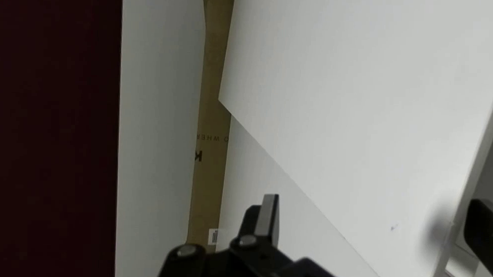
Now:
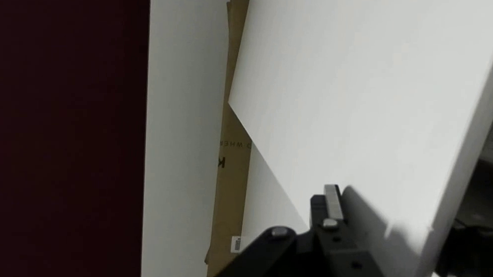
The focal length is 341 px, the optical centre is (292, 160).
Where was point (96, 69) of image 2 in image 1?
[66, 60]
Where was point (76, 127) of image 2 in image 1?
[45, 120]
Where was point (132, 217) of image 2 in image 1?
[105, 212]
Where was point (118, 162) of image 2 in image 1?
[90, 156]
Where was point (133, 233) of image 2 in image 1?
[106, 229]
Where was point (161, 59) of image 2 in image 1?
[136, 52]
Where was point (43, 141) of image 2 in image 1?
[9, 134]
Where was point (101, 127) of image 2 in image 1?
[72, 119]
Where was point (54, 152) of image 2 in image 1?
[21, 146]
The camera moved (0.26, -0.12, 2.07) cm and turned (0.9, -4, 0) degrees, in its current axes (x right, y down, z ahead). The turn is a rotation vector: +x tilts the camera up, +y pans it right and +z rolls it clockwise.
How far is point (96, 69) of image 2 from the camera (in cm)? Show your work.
Match in image 1: (66, 60)
Lens distortion: small
Without the rotation = (66, 60) rotated by (-0.9, 4, 0) degrees = (100, 70)
Disparity in x = 100 - 96 = 4 px, too small to triangulate
Estimated depth ~ 124.4 cm
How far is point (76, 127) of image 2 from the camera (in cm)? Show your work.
Match in image 1: (45, 120)
Lens distortion: small
Without the rotation = (45, 120) rotated by (-0.9, 4, 0) degrees = (80, 127)
Disparity in x = 80 - 76 = 4 px, too small to triangulate
Estimated depth ~ 128.3 cm
